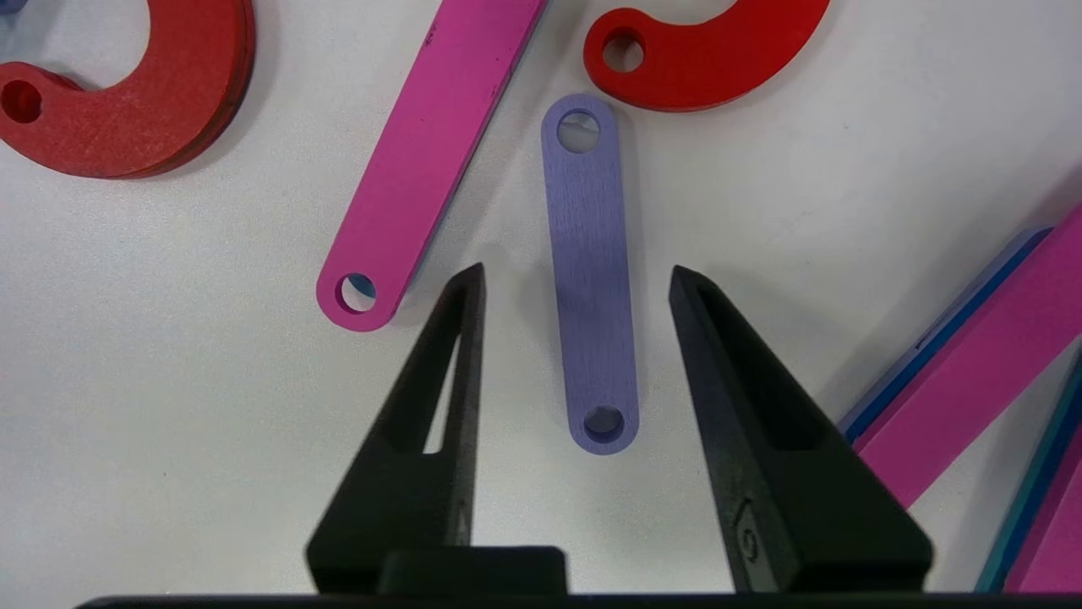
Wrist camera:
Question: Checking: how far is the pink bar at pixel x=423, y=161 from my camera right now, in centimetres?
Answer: About 12.3 cm.

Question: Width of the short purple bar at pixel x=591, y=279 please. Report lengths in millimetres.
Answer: About 18 mm.

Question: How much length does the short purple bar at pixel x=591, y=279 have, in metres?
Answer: About 0.087 m.

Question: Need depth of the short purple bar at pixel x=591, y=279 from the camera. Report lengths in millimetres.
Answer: About 130 mm.

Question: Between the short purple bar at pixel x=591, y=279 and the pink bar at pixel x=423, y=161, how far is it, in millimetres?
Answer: About 47 mm.

